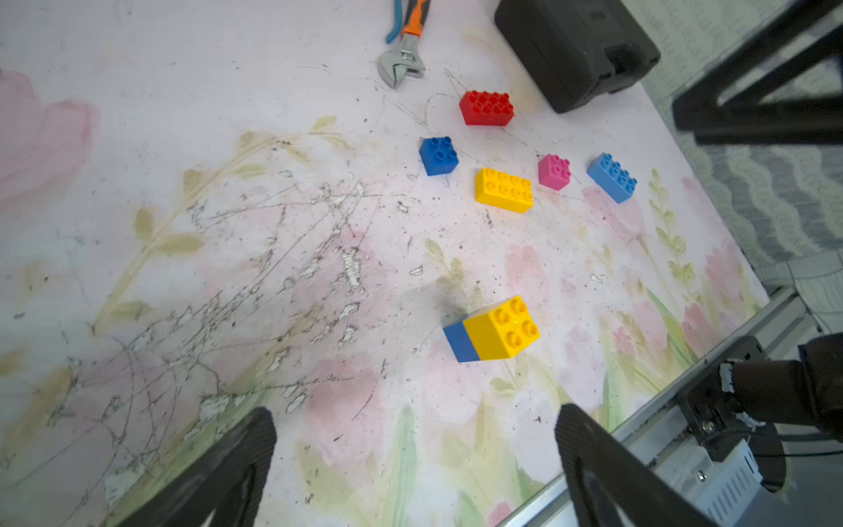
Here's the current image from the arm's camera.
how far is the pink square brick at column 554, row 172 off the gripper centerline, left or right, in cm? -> 17.2 centimeters right
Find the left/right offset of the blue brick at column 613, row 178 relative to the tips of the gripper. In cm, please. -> 27.2 centimeters right
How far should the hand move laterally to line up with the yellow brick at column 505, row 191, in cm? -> 9.9 centimeters right
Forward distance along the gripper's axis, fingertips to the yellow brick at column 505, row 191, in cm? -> 25.9 centimeters
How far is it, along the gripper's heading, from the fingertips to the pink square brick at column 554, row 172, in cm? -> 30.7 centimeters
